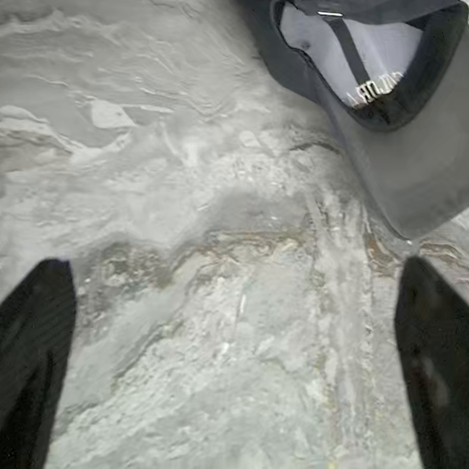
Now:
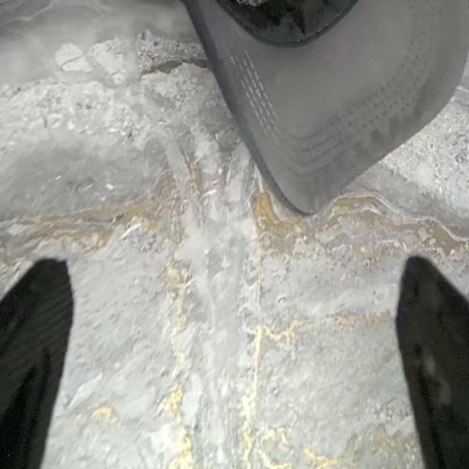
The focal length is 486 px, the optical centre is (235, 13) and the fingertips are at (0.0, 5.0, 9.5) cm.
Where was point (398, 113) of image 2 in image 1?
[462, 184]
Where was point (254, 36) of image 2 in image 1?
[361, 125]
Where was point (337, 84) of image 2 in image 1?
[415, 159]
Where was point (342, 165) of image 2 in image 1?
[424, 217]
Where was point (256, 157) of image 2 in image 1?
[370, 203]
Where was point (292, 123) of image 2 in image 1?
[388, 182]
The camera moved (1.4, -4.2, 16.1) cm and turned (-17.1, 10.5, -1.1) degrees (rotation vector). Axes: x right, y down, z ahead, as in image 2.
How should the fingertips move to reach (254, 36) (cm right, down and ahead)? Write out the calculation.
Same point in image 1: (361, 125)
Lens distortion: small, but non-square pixels can throw off triangulation
Depth by eye: about 21.8 cm
Right of the camera = (x - centre x) * depth / focal length = (254 - 235) * 21.8 / 486 = 0.9 cm
Down from the camera = (y - centre y) * depth / focal length = (36 - 13) * 21.8 / 486 = 1.0 cm
Offset = (right, down, depth) - fingertips = (0.9, 1.0, 21.8) - (0.0, 5.0, 9.5) = (0.9, -4.0, 12.3) cm
Would the fingertips close on that exact spot? no
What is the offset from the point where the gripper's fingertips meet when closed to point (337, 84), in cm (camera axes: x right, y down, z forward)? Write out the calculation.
Same point in image 1: (415, 159)
Lens distortion: small, but non-square pixels can throw off triangulation
Depth by eye: about 23.3 cm
Right of the camera: about 4.9 cm
Down from the camera: about 3.2 cm
Offset = (right, down, depth) - fingertips = (4.9, 3.2, 23.3) - (0.0, 5.0, 9.5) = (4.9, -1.8, 13.8) cm
Would the fingertips close on that exact spot? no
